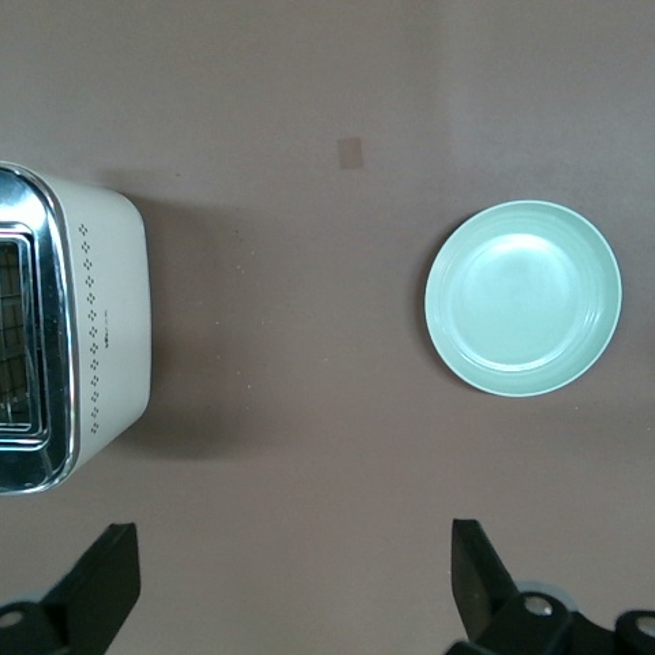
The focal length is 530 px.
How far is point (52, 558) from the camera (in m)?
0.604
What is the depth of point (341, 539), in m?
0.598
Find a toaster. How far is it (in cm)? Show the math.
Location: (10, 279)
Endpoints: (20, 167), (20, 493)
Span in pixels = 493 - 167 = 326 px
True span ≈ 24.0 cm
Distance from the camera = focal length × true span / span in pixels = 530 × 24.0 / 326 = 39.0 cm
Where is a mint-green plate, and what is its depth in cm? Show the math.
Location: (523, 294)
Endpoints: (426, 307), (619, 289)
Span in pixels = √((619 - 426)² + (307 - 289)²) = 194 px
True span ≈ 19.7 cm
Distance from the camera = focal length × true span / span in pixels = 530 × 19.7 / 194 = 53.8 cm
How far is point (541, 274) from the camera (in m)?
0.545
